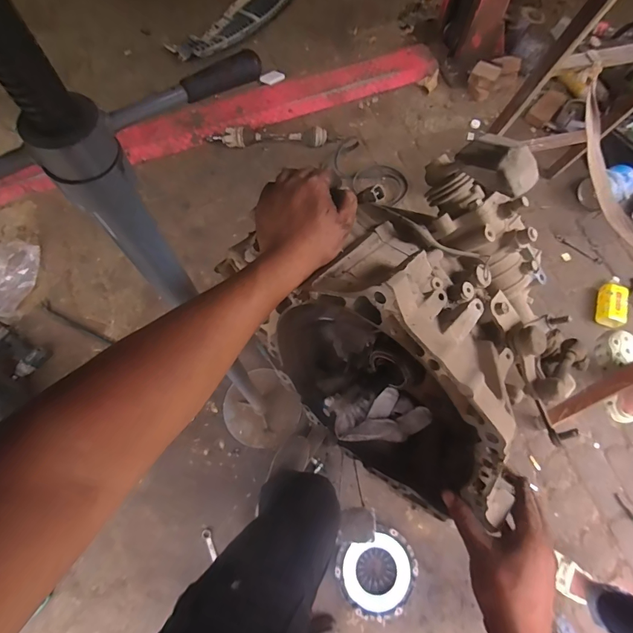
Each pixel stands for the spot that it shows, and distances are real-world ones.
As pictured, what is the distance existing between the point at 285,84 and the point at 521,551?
2.13 metres

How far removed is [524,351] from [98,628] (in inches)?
57.07

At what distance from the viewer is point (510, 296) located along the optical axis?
1.524 feet

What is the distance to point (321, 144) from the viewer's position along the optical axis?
1.77 metres

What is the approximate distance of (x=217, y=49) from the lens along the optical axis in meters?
2.03

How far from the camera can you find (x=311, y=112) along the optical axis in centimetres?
187.4

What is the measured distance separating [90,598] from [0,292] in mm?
1221

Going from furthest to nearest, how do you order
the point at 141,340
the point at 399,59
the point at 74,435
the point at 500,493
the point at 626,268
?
1. the point at 399,59
2. the point at 626,268
3. the point at 500,493
4. the point at 141,340
5. the point at 74,435

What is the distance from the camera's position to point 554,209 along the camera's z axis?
1642 millimetres

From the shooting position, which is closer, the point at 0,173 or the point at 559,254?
the point at 0,173

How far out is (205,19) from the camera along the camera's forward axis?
2.04 metres

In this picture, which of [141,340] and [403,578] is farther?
[403,578]

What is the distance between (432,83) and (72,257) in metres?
1.87

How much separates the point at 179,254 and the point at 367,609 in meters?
1.54

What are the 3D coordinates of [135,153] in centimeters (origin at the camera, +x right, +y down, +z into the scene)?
(-84.5, -76.3, 175.0)

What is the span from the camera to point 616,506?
4.134ft

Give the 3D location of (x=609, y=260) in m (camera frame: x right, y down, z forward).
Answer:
(1.177, -0.225, 1.508)

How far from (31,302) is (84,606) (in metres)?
1.16

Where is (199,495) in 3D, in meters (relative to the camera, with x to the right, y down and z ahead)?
(-0.401, 0.612, 1.280)

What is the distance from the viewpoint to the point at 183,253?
172.1 cm

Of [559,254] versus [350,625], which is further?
[559,254]

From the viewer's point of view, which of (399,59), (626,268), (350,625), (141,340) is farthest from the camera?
(399,59)

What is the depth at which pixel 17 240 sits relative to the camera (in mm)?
1588
